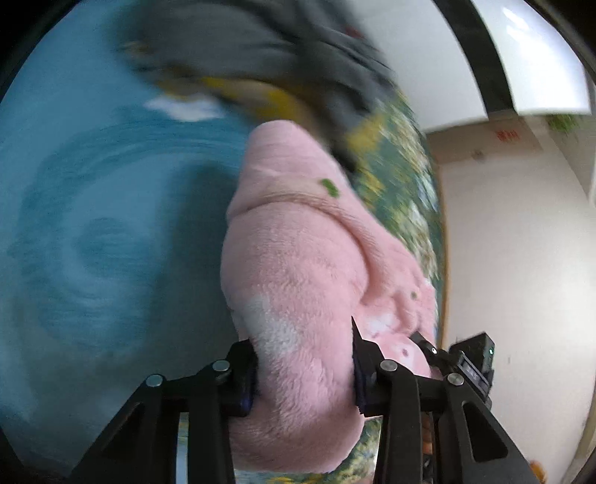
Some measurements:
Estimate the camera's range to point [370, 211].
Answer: 15.4 in.
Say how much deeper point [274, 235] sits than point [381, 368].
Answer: 1.2 in.
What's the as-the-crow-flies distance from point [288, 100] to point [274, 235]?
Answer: 7.3 in.
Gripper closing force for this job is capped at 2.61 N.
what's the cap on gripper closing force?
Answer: 2.61 N
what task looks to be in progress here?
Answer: Grippers are handling a pink fabric item, probably to sort or fold laundry.
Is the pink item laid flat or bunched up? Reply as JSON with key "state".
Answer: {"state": "bunched up"}
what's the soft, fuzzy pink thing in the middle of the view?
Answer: a fleecy piece of fabric, likely a garment
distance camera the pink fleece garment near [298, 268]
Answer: 3.8 in.
